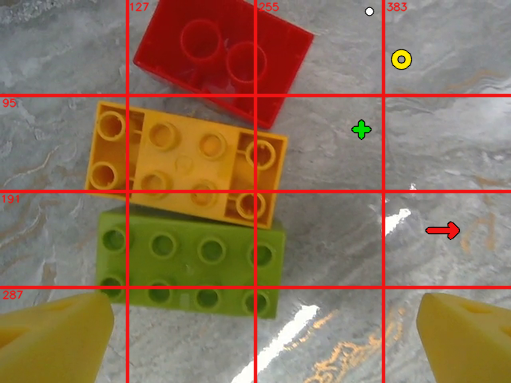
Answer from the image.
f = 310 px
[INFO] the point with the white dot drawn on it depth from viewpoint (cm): 11.7
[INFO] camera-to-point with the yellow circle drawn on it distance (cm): 11.8
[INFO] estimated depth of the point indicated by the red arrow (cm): 12.3
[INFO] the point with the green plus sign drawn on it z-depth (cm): 12.0
